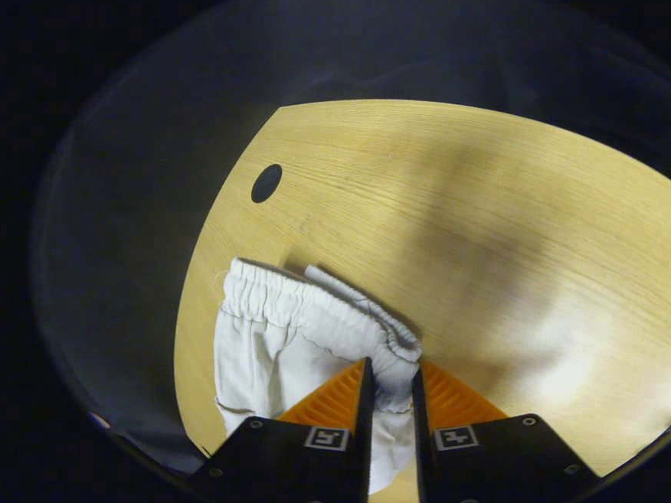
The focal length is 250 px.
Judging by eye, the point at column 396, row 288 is 158 millimeters from the camera.
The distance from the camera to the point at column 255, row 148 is 345 millimeters.
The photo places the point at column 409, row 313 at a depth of 148 millimeters.
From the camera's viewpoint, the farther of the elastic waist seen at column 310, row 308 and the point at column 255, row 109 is the point at column 255, row 109.
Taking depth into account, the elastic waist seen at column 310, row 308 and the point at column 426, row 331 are 78 millimeters apart.
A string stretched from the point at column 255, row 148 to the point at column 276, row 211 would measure 177 millimeters.
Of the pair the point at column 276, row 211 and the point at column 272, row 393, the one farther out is the point at column 276, row 211.
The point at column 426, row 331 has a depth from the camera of 138 millimeters.
